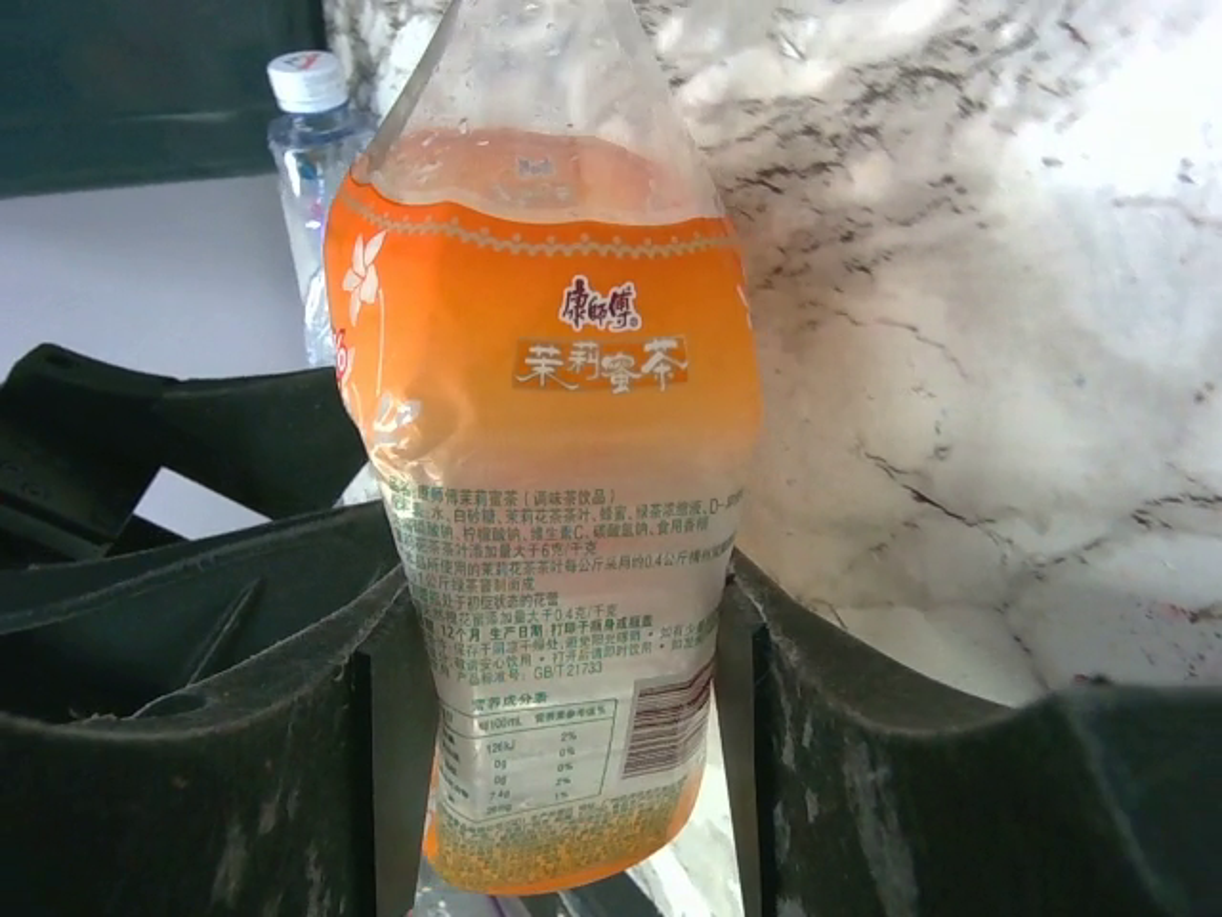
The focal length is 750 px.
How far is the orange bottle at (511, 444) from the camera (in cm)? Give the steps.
Real span ≈ 5.6 cm
Endpoints: (372, 465), (757, 407)
Span in pixels = √((757 - 372)² + (465 - 407)²) = 389 px
Distance = focal length × real span / span in pixels = 750 × 5.6 / 389 = 10.8 cm
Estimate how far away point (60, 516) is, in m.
0.207
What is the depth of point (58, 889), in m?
0.049
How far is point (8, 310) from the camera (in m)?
0.589
